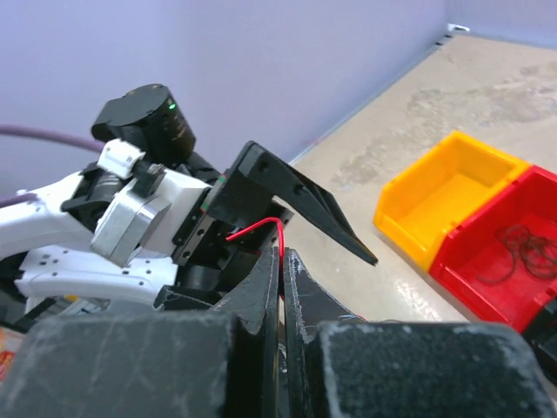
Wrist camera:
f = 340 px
> Could you estimate how far the yellow bin is from the camera in inches? No need to be exact. Answer in JSON.
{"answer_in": 21}
